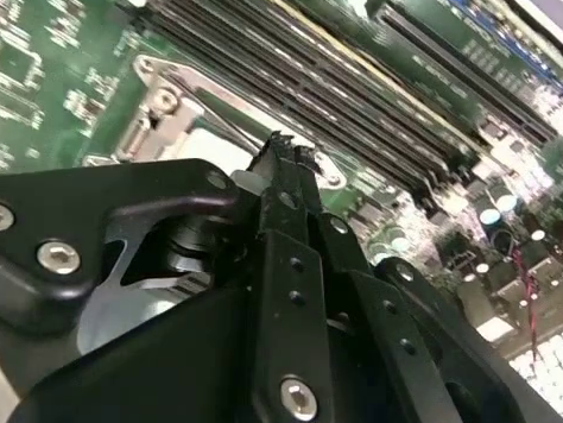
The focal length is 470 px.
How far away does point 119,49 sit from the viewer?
0.175 metres

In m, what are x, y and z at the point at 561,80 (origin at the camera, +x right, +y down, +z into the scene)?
(0.105, -0.050, 0.182)

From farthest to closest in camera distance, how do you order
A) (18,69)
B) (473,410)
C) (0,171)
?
(0,171), (18,69), (473,410)

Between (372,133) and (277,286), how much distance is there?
0.128 metres

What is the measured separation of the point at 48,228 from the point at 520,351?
0.745ft

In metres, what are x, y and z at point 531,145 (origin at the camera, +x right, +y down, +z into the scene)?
(0.104, -0.028, 0.201)

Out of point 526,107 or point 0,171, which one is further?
point 0,171

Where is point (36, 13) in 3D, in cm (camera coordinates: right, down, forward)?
(-9.1, -7.4, 16.6)

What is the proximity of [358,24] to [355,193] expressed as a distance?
76 mm

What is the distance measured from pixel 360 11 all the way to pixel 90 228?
13.2cm

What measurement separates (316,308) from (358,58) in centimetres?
12.1

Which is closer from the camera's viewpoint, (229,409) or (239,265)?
(229,409)

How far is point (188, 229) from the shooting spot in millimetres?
106

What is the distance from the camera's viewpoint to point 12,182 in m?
0.076

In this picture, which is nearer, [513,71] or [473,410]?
[473,410]

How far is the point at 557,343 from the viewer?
22.0 centimetres

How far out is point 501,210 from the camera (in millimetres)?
222

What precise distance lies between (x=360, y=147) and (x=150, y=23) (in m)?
0.097

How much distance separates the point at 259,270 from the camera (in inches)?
3.49

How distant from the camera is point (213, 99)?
18.5cm

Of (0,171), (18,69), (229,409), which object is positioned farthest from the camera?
(0,171)

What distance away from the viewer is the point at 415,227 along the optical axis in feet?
0.755

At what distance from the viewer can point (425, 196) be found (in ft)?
0.678
